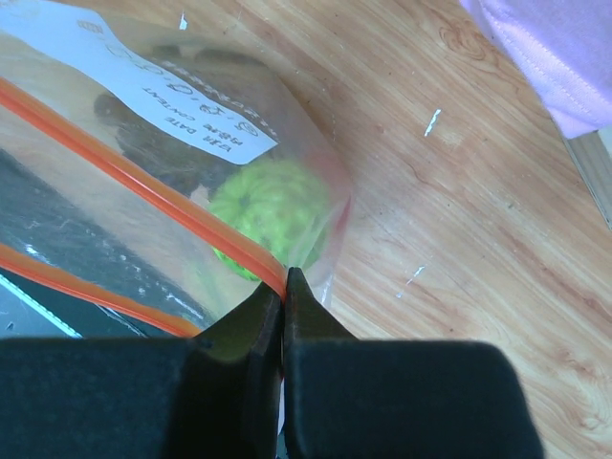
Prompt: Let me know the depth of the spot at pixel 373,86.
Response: 34.1 centimeters

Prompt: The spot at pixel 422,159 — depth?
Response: 34.8 centimeters

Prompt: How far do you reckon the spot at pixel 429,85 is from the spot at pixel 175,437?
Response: 35.9 centimeters

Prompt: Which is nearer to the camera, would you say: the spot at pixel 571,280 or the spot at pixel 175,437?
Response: the spot at pixel 175,437

